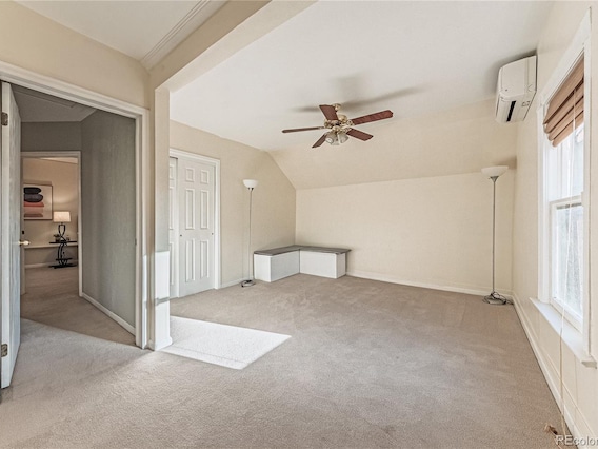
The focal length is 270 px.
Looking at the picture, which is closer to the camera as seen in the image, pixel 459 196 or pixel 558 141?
pixel 558 141

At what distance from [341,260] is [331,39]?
160 inches

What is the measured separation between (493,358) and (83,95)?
387 centimetres

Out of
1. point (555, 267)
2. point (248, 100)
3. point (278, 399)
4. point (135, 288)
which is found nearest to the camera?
point (278, 399)

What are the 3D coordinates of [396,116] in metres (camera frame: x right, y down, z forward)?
(1.29, -1.45, 3.70)

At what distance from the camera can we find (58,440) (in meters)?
1.35

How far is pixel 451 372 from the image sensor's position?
2098mm

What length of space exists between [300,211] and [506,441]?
518 centimetres

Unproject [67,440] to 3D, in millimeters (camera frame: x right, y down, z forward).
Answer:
(-1208, 1122, 1354)

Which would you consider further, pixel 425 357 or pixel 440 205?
pixel 440 205

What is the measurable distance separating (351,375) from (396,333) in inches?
38.9

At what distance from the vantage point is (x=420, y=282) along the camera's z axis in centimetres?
487

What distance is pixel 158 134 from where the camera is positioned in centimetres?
236

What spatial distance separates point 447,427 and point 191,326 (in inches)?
94.6

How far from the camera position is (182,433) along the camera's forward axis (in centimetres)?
143

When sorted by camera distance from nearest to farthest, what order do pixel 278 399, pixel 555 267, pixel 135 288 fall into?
1. pixel 278 399
2. pixel 555 267
3. pixel 135 288

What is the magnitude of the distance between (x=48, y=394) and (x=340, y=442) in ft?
6.17

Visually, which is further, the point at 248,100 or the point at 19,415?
the point at 248,100

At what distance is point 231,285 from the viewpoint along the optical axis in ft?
15.1

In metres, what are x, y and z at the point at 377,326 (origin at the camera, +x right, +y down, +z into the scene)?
(0.85, 1.11, 3.00)

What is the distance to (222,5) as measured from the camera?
172 cm

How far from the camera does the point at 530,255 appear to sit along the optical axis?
2.64 m

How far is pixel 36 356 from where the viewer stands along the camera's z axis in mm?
2152
